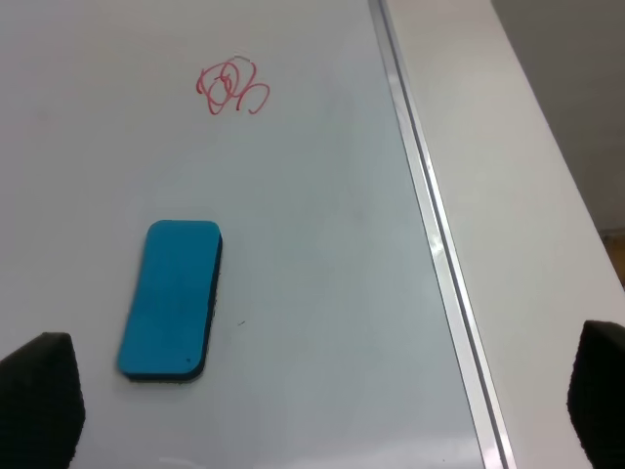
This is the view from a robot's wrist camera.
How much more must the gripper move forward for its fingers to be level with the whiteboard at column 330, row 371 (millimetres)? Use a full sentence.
The approach depth from the fingertips to the whiteboard is about 227 millimetres.
